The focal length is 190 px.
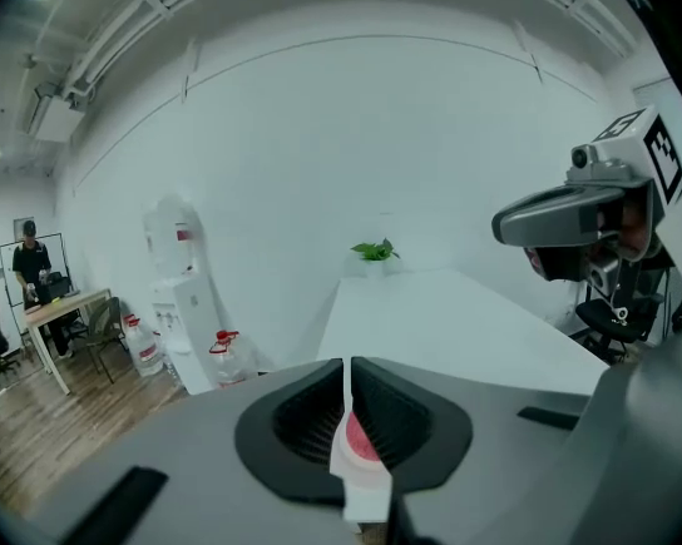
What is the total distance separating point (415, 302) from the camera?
61.8cm

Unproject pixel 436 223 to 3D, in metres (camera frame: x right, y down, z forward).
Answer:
(0.491, -0.250, 0.892)

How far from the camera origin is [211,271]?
109.1 cm

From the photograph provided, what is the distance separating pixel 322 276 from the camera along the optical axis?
102.1 centimetres

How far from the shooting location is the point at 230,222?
3.280ft

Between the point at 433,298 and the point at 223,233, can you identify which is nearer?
the point at 433,298

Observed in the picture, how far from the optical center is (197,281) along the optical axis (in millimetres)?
1003

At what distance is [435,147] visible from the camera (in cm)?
79.7

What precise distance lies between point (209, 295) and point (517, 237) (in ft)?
4.63

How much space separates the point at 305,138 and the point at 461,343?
1.09 m

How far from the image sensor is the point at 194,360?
3.032ft

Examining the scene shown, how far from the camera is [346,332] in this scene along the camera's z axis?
1.606 feet

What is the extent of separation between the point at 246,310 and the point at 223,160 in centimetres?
92.8

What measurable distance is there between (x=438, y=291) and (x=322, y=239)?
60.3 centimetres

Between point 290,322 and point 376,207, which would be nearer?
point 376,207

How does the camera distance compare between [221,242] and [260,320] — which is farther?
[260,320]

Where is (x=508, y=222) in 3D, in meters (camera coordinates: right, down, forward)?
(0.119, -0.035, 0.107)
